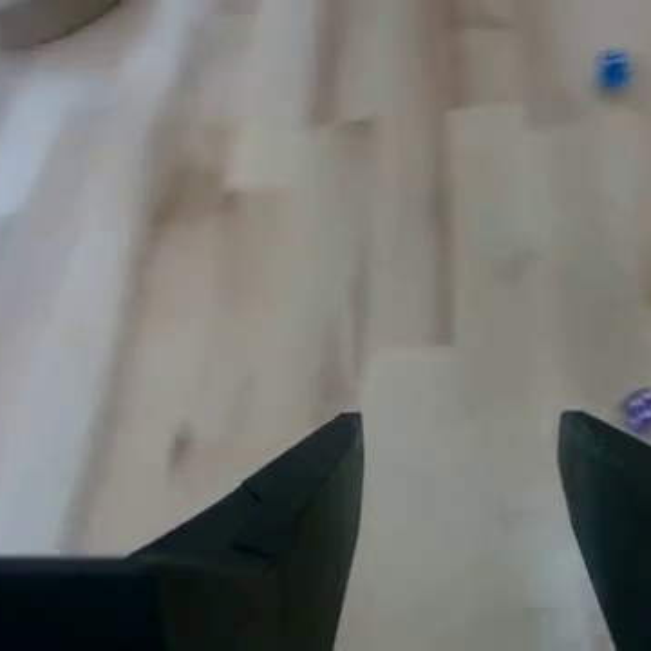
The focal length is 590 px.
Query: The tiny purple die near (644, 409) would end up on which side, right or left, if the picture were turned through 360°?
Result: right
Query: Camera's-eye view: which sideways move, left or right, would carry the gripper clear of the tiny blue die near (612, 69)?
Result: left
